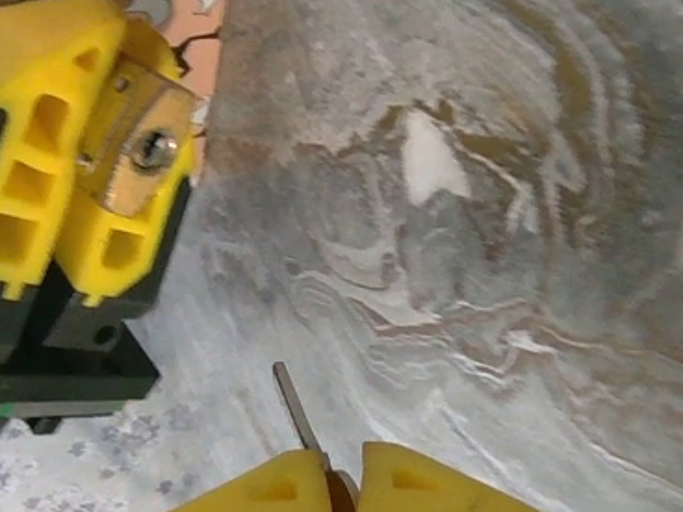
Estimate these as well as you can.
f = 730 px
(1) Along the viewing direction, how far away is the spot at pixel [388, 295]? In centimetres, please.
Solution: 16cm
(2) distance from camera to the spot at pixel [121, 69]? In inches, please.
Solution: 6in
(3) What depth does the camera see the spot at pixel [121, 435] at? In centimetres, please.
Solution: 62cm
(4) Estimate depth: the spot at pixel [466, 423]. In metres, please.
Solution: 0.14m
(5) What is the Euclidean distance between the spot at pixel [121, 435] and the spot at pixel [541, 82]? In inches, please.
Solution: 23in
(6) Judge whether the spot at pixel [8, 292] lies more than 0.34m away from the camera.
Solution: no
